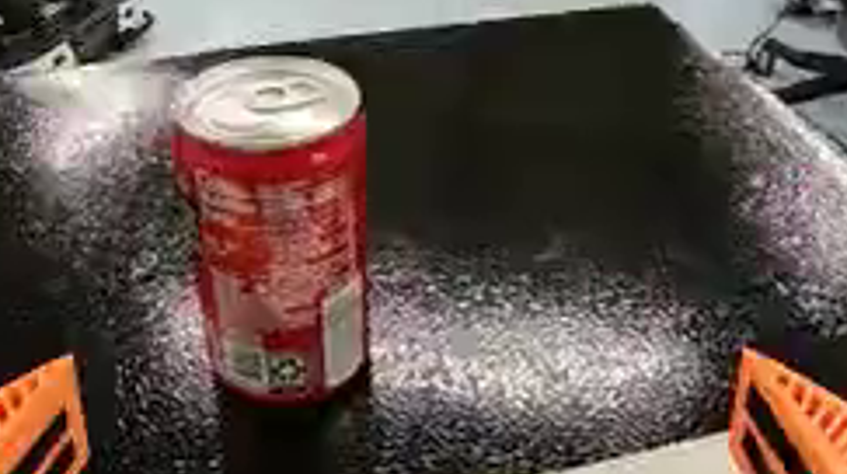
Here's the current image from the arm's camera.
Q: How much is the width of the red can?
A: approx. 5.1 cm
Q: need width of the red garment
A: not found
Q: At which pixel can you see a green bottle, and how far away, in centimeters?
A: not found
